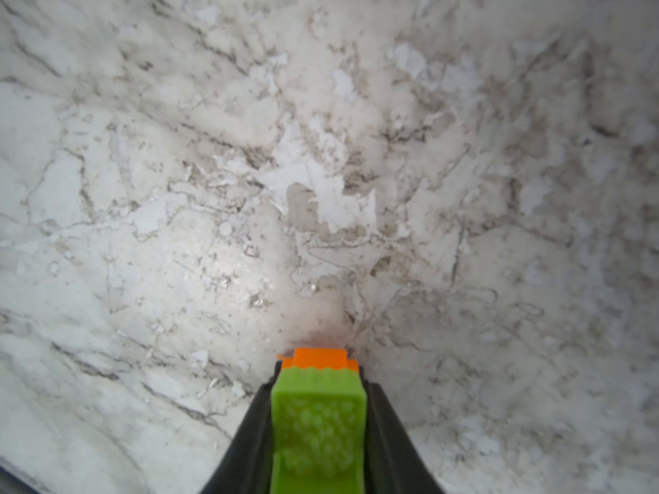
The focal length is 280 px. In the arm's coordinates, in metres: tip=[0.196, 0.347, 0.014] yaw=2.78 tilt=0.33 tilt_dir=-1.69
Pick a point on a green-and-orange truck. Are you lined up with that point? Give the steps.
Green-and-orange truck: pixel (318, 410)
Where the gripper would land: (314, 403)
Error right in the picture ≈ 0.002 m
Error up in the picture ≈ 0.011 m (measured in the arm's xy plane; from this camera angle, the point appears below the landing spot)
Picture right, in the arm's axes = (cos(yaw), sin(yaw)) = (cos(2.78), sin(2.78)) = (-0.935, 0.354)
Picture up, in the arm's axes = (-sin(yaw), cos(yaw)) = (-0.354, -0.935)
Move = error right * picture right + error up * picture up = 0.002 * (-0.935, 0.354) + 0.011 * (-0.354, -0.935) = (-0.006, -0.010) m
Goal = tip + move = (0.196, 0.347) + (-0.006, -0.010) = (0.190, 0.337) m
Distance to move = sqrt((-0.006)^2 + (-0.010)^2) = 0.012 m
Lined up (within 0.02 m)? 0.012 < 0.02, so yes
